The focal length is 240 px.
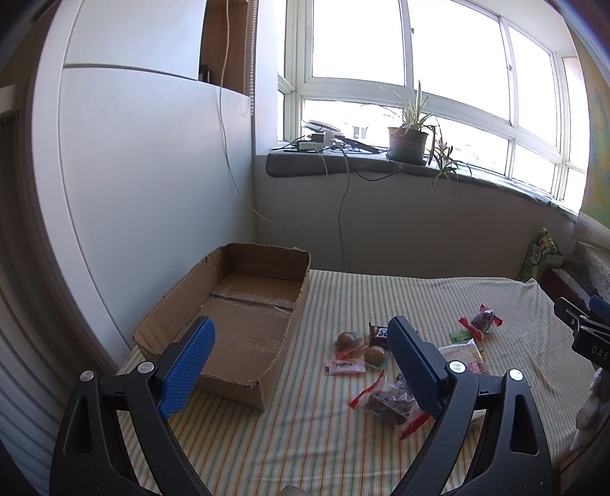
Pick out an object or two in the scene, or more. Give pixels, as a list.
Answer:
- window (419, 57)

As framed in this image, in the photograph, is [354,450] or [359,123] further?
[359,123]

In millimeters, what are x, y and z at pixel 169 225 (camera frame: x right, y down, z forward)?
(-227, -48, 362)

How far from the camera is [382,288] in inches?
15.83

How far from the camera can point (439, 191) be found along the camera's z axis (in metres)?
0.648

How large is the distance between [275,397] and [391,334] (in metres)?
0.184

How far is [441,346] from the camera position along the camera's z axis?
27.6 cm

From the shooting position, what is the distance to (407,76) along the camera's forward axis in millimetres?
1026

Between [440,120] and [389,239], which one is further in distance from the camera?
[440,120]

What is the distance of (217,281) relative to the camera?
1.293 feet

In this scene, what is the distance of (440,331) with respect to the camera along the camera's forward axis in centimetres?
30.2

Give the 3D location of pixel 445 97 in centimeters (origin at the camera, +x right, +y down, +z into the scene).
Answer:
(92.4, -98.9, 103.3)

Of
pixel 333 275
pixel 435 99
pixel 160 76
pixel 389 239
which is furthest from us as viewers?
pixel 435 99

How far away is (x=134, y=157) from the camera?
0.250 metres

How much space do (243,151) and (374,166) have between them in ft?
1.286

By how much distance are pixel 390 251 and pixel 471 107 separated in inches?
50.55

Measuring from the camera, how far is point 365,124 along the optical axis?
125.1cm

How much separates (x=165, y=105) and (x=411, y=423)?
542 millimetres
